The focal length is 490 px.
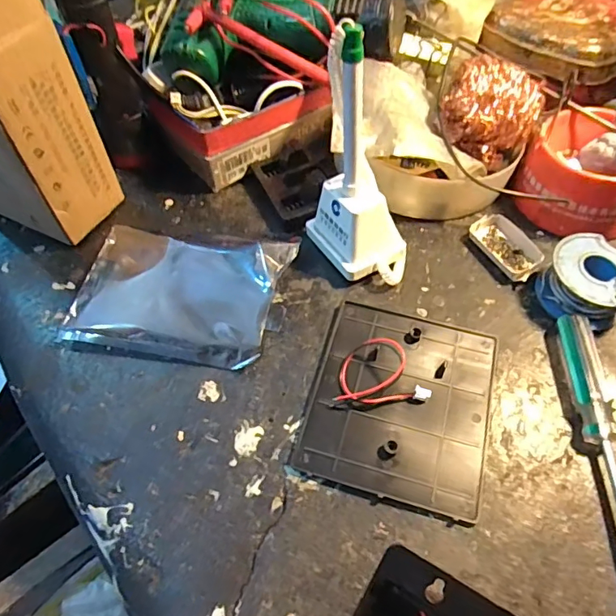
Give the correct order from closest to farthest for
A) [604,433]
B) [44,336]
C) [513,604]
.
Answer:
1. [513,604]
2. [604,433]
3. [44,336]

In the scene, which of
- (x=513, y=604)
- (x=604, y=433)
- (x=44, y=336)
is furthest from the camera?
(x=44, y=336)

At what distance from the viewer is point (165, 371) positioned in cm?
28.8

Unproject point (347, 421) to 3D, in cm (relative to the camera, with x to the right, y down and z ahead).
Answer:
(2.1, 6.1, 26.2)

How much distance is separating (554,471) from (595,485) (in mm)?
20

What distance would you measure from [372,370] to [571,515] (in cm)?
11.9

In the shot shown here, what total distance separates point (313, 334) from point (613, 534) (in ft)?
0.590

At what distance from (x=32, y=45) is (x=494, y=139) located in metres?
0.286

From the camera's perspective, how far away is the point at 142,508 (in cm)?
24.6

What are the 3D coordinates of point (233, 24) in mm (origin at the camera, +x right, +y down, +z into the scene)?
(-54, -202, 351)

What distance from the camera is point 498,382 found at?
274 millimetres

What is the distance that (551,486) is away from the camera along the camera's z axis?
24.3cm

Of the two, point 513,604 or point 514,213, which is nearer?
point 513,604

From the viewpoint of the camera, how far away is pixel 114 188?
14.02 inches

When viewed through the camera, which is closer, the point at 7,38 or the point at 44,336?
the point at 7,38

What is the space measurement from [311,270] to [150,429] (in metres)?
0.139

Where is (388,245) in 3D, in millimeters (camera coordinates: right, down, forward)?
(51, -39, 309)

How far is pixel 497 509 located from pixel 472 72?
0.879ft

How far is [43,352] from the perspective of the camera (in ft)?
0.994

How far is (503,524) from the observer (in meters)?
0.233

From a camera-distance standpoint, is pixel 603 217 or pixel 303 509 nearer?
pixel 303 509

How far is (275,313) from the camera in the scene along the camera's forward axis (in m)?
0.304

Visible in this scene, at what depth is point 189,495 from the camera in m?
0.248
